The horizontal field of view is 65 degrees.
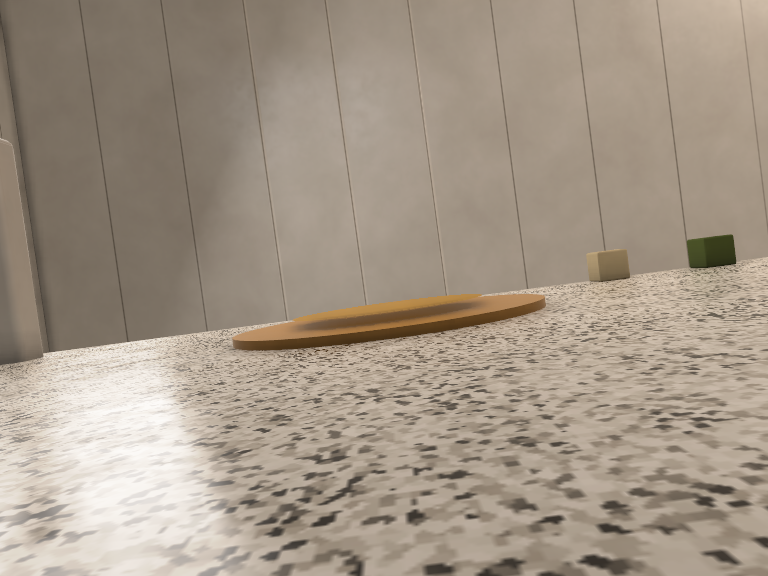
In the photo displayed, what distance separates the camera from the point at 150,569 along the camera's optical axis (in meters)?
0.11

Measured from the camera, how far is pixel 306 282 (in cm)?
224.6

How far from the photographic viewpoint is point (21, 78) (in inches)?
88.25

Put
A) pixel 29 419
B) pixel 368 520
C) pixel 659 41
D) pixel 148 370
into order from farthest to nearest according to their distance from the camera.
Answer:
pixel 659 41 → pixel 148 370 → pixel 29 419 → pixel 368 520

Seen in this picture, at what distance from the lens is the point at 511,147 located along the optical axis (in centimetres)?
222.5

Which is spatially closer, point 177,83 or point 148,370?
point 148,370

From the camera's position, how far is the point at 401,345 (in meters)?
0.40

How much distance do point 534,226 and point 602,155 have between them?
35.9 cm

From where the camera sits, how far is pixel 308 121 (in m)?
2.23

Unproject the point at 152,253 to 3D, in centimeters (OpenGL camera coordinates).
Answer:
(-86.2, 12.8, -225.1)

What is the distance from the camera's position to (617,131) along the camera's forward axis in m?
2.22

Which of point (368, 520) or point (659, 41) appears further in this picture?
point (659, 41)

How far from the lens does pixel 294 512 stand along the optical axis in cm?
12.7

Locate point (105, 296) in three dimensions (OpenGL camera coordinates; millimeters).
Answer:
(-1040, -32, -2256)

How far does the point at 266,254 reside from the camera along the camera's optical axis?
7.367 feet

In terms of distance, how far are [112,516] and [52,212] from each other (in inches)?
95.99

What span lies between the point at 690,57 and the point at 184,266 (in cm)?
201.4

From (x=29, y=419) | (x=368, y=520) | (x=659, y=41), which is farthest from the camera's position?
(x=659, y=41)

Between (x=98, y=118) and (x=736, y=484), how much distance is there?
2498mm

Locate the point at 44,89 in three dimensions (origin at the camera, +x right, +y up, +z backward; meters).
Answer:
(-1.259, 0.736, -2.242)

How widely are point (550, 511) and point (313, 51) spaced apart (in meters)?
2.32

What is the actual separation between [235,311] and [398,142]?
871 mm

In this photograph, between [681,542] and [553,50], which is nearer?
[681,542]
